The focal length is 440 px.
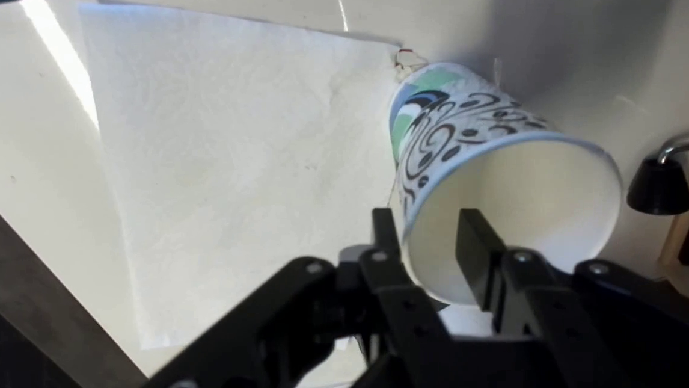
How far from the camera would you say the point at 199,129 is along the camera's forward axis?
0.860 ft

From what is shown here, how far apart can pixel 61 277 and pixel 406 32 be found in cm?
30.1

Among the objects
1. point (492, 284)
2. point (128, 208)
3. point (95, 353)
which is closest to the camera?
point (492, 284)

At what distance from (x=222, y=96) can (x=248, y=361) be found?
7.57 inches

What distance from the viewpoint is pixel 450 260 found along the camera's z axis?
0.191 meters

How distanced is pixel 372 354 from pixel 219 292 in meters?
0.270

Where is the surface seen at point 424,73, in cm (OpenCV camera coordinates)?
(4.4, -6.6, 24.2)

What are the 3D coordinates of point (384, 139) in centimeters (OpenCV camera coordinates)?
(2.5, -3.4, 27.7)

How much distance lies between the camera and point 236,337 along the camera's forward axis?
0.306 ft

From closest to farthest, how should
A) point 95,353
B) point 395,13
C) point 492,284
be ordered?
1. point 492,284
2. point 395,13
3. point 95,353

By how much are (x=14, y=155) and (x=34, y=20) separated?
0.291 feet

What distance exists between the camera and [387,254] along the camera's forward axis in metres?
0.128

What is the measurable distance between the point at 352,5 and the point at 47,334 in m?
1.975

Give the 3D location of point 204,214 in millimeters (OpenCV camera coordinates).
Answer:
(-96, 14, 303)

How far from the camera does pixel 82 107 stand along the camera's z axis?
248mm

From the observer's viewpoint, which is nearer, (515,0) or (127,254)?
(515,0)

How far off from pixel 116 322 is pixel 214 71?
247 millimetres

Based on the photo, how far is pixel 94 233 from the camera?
30.6 centimetres

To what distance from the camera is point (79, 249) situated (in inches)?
12.37

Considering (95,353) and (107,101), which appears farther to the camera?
(95,353)

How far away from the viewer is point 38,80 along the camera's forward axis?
23.7cm

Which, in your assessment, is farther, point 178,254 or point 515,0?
point 178,254

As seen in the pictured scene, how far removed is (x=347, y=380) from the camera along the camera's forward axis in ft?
1.535
